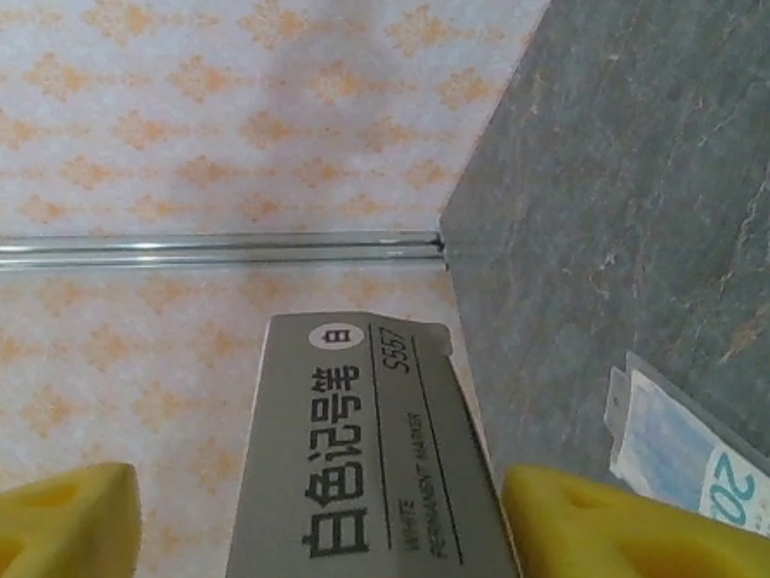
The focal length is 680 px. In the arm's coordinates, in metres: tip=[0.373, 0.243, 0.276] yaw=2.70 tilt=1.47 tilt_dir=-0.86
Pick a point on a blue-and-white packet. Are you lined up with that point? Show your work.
Blue-and-white packet: pixel (729, 481)
Going straight down, the gripper lands: right of the image
Offset right in the image ≈ -0.230 m
Offset up in the image ≈ -0.100 m
Image right, in the arm's axes = (cos(yaw), sin(yaw)) = (cos(2.70), sin(2.70)) = (-0.904, 0.427)
Image up, in the arm's axes = (-sin(yaw), cos(yaw)) = (-0.427, -0.904)
Move = offset right × image right + offset up × image up = -0.230 × (-0.904, 0.427) + (-0.100) × (-0.427, -0.904) = (0.251, -0.008) m
New position = tip + move = (0.373, 0.243) + (0.251, -0.008) = (0.624, 0.235) m
Length of the move = √(0.251² + (-0.008)²) = 0.251 m
Lined up (within 0.02 m)? 0.251 ≥ 0.02, so no
